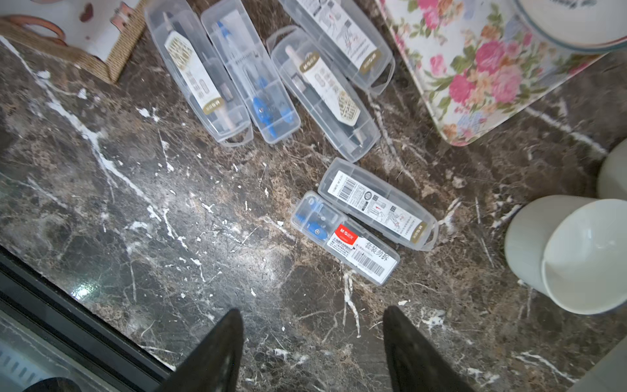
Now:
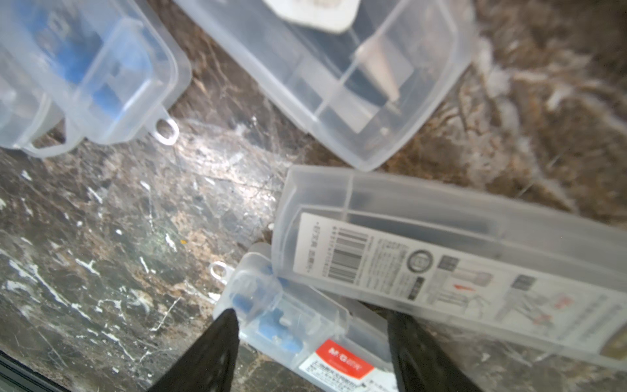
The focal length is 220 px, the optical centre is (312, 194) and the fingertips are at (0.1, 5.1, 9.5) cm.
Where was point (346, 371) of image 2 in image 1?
[347, 241]
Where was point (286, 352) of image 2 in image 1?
[321, 237]
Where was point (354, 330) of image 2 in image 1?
[349, 220]
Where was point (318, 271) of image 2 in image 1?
[336, 193]
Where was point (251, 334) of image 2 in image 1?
[306, 229]
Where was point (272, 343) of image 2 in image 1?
[315, 233]
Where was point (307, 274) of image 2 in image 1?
[332, 194]
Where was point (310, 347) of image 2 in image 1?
[332, 230]
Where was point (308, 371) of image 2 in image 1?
[330, 245]
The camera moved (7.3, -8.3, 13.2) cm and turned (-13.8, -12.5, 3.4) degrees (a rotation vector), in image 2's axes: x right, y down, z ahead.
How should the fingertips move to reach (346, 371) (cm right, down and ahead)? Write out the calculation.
Same point in image 1: (347, 241)
Lens distortion: small
Corrected for the turn = (347, 241) rotated by (13.8, 12.5, -3.4) degrees = (399, 185)
Shift in y = 185 - 371 = -186 px
Pixels from centre = 185 - 194 = -9 px
Depth = (focal length * move down - pixels from centre * move ahead) / shift = (220 * (-8.3) - (-9) * 13.2) / (-186) = (-1826 - (-118.8)) / (-186) = -1707.2 / (-186) = 9.2 cm
Right of the camera ≈ 1.4 cm
Down from the camera ≈ 6.9 cm
From the fingertips = (right, down, depth) - fingertips = (1.4, 6.9, 9.2) - (0.1, 5.1, 9.5) = (1.3, 1.8, -0.3) cm
Between the fingers? maybe
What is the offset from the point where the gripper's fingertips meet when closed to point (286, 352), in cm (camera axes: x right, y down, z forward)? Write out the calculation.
Same point in image 1: (321, 237)
Lens distortion: small
Corrected for the turn = (321, 237) rotated by (13.8, 12.5, -3.4) degrees = (371, 182)
Shift in y = 182 - 352 = -170 px
Pixels from centre = 182 - 194 = -12 px
Depth = (focal length * move down - pixels from centre * move ahead) / shift = (220 * (-8.3) - (-12) * 13.2) / (-170) = (-1826 - (-158.4)) / (-170) = -1667.6 / (-170) = 9.8 cm
Right of the camera ≈ -1.2 cm
Down from the camera ≈ 6.6 cm
From the fingertips = (right, down, depth) - fingertips = (-1.2, 6.6, 9.8) - (0.1, 5.1, 9.5) = (-1.3, 1.5, 0.3) cm
Between the fingers? maybe
